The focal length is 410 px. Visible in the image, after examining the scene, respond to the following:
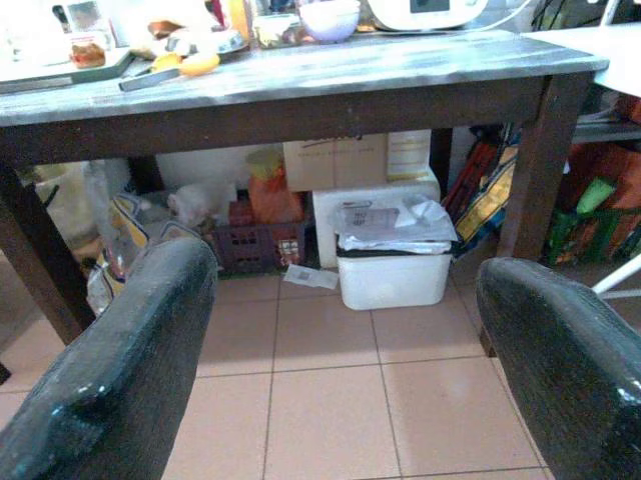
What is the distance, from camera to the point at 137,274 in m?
0.080

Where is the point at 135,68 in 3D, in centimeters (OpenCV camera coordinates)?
(-40.6, -37.2, 87.7)

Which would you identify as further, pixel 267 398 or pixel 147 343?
pixel 267 398

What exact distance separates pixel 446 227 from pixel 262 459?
691mm

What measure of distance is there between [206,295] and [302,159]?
3.560ft

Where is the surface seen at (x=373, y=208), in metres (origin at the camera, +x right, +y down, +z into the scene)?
(0.139, -0.089, 1.145)

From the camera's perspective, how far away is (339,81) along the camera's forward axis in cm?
59.6

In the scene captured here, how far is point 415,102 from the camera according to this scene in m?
0.639

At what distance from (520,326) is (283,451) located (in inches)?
35.84

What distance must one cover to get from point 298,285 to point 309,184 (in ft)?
1.056

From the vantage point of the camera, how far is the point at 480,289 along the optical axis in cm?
10.3

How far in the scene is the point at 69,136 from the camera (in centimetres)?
66.5

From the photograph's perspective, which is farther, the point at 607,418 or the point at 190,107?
the point at 190,107

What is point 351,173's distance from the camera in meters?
1.182

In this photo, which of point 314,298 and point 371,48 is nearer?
point 371,48

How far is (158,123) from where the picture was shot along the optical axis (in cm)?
65.0

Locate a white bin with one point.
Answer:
(393, 268)

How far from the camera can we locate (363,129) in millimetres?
664
